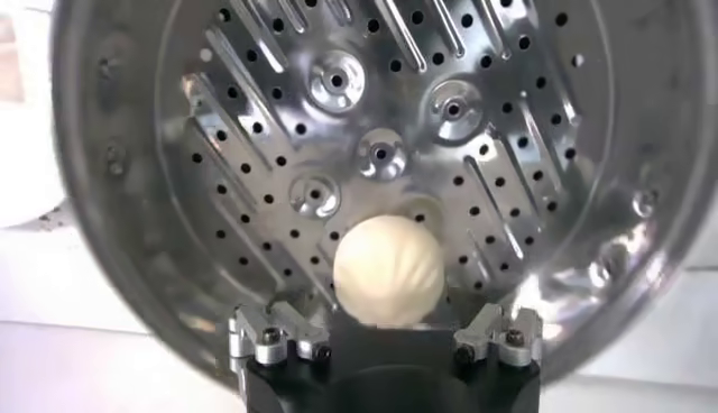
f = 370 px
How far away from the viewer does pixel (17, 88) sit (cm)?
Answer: Estimated at 35.4 cm.
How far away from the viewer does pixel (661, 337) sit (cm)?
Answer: Estimated at 47.5 cm.
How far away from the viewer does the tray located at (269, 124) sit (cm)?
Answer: Estimated at 23.0 cm.
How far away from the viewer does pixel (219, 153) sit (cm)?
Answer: Estimated at 23.8 cm.
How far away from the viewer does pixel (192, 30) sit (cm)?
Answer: Estimated at 20.7 cm.
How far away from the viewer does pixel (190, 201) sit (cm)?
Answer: Estimated at 24.7 cm.
